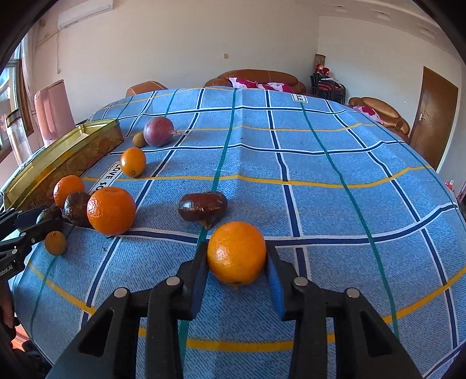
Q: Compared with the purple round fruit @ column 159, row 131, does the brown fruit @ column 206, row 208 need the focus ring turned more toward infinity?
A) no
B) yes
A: A
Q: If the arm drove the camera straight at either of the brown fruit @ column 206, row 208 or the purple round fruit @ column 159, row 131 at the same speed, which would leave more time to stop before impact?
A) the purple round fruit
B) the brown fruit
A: A
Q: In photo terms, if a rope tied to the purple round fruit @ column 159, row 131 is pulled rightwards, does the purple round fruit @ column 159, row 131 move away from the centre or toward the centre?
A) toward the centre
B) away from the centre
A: A
